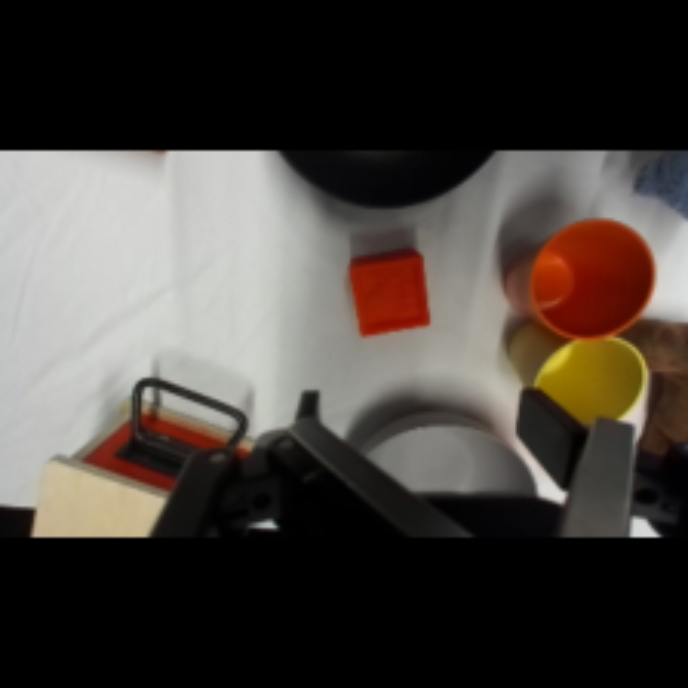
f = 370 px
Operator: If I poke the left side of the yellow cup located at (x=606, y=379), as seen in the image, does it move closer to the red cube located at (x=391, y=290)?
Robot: No
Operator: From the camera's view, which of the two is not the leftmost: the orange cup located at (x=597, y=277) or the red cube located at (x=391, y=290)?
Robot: The orange cup
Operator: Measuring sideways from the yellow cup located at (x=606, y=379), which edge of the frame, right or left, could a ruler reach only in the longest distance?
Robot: Left
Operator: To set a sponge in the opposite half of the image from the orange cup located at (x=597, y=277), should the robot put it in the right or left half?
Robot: Left
